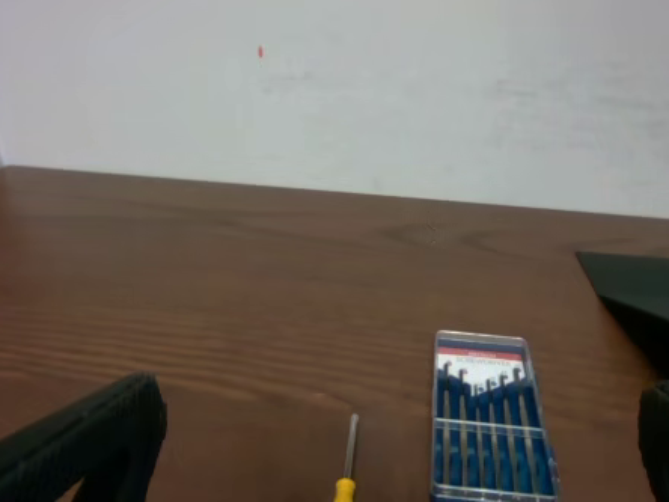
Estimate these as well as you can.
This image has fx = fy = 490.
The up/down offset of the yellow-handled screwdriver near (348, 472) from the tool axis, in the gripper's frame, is 17.6 cm down.
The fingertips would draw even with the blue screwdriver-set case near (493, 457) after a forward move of 12.4 cm.
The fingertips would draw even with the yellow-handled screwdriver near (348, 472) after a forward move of 12.0 cm.
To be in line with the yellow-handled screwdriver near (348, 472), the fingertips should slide 3.2 cm to the left.
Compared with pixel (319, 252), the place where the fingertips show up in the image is lower.
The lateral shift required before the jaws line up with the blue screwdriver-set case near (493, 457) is 5.2 cm to the right.
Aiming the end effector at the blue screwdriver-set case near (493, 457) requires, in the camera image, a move down.
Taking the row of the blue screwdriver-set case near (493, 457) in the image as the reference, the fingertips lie above it.
